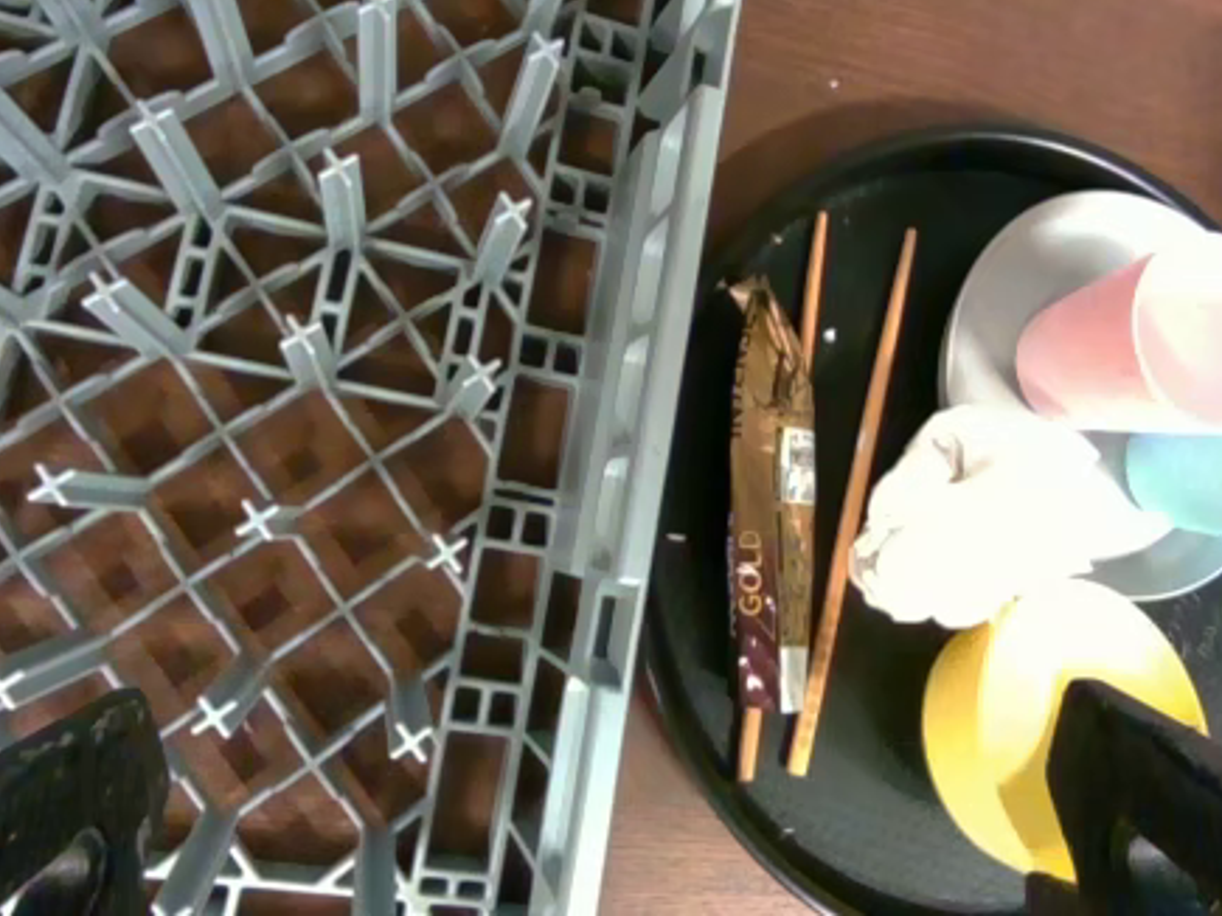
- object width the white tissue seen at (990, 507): 7.9 cm
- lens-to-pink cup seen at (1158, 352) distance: 33.5 cm
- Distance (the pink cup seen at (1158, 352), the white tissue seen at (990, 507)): 8.3 cm
